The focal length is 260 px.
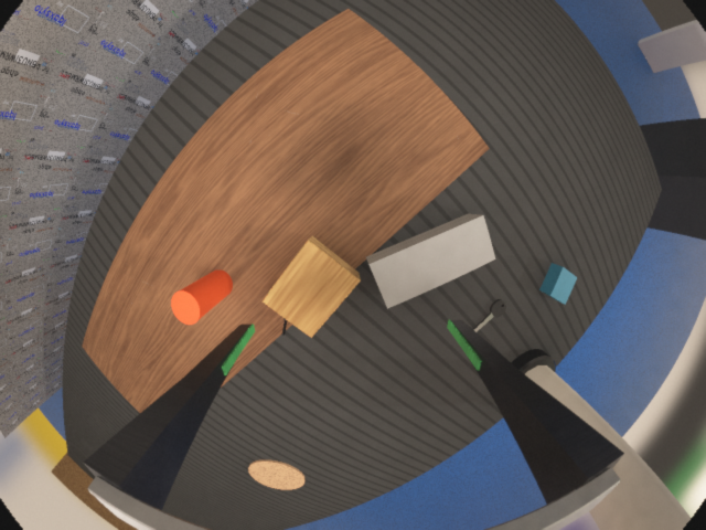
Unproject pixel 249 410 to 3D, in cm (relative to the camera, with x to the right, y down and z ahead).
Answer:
(-13.0, 18.2, 27.9)

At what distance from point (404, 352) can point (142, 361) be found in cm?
34.1

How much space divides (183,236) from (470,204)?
0.29m

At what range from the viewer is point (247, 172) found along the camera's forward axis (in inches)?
8.54

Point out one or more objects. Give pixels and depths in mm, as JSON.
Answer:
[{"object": "key", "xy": [494, 311], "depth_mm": 255}, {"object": "coaster", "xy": [276, 474], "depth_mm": 308}, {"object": "block", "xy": [312, 287], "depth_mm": 214}, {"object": "cylinder", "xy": [201, 296], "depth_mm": 180}]

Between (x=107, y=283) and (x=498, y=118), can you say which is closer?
(x=498, y=118)

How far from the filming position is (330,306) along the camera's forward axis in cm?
21.8

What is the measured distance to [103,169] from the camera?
1.221 ft

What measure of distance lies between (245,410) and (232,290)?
16.3 centimetres

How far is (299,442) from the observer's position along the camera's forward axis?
11.55 inches

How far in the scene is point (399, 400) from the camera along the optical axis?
28.0 cm

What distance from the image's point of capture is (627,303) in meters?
1.08

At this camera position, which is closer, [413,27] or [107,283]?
[413,27]

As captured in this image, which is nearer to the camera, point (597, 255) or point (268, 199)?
point (268, 199)

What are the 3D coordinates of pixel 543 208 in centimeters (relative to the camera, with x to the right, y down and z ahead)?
(21.2, -6.3, 23.5)

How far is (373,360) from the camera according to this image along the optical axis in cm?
26.5

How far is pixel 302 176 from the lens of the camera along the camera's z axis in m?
0.22

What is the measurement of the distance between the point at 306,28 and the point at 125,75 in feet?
1.27
